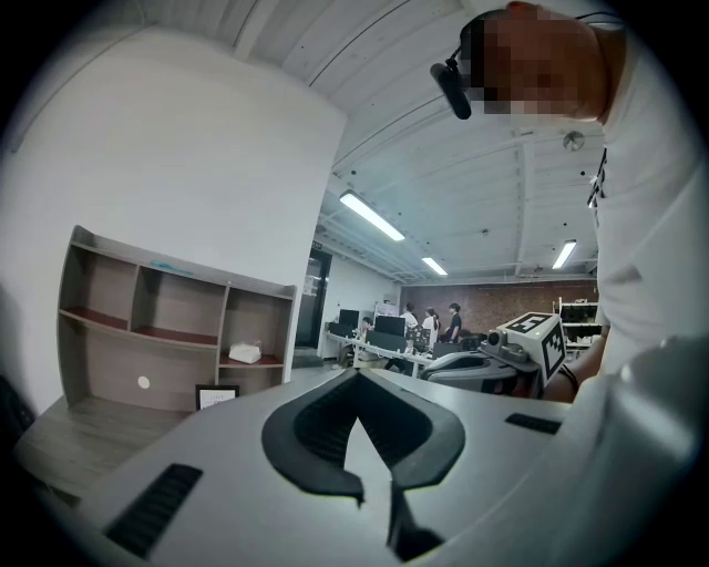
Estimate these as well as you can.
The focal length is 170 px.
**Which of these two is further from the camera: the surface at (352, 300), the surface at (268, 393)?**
the surface at (352, 300)

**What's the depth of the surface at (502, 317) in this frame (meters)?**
3.57 metres

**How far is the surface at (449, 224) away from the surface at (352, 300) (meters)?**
2.81 metres

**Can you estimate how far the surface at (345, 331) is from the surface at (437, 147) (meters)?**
3.30 metres

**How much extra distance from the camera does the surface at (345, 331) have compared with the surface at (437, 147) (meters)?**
2.06 metres

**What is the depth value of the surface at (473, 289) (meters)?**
4.22 metres

